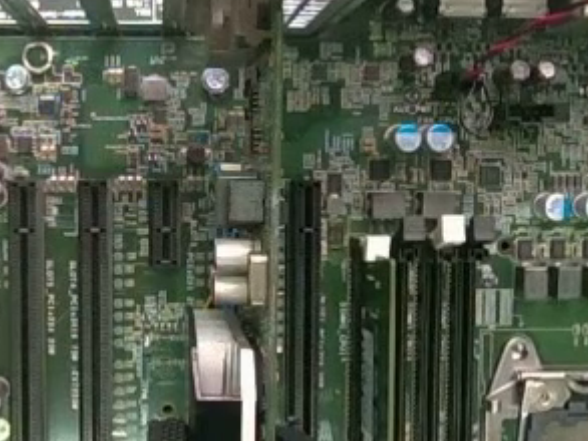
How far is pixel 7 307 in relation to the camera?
0.744 ft

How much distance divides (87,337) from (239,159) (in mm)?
70

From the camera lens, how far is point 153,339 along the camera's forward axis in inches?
9.26

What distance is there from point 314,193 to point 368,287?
0.033 m

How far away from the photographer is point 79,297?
0.755 feet

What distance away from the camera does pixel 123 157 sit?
0.231 m

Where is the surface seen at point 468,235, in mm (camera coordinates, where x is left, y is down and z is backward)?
(-49, 4, -232)

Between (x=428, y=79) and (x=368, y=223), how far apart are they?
0.047m

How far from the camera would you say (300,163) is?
24.0cm

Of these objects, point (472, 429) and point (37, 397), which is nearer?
point (37, 397)

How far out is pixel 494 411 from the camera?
0.824 feet

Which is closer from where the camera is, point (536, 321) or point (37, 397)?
point (37, 397)

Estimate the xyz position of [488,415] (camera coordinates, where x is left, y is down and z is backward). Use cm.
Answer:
(-5.9, 6.0, -25.2)

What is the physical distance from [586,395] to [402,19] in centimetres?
12.9

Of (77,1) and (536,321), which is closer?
(77,1)

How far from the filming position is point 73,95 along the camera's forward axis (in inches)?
8.96

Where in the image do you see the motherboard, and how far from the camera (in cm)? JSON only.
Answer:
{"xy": [55, 111], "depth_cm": 22.7}

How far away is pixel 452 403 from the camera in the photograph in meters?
0.249

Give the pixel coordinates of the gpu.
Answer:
[225,393]
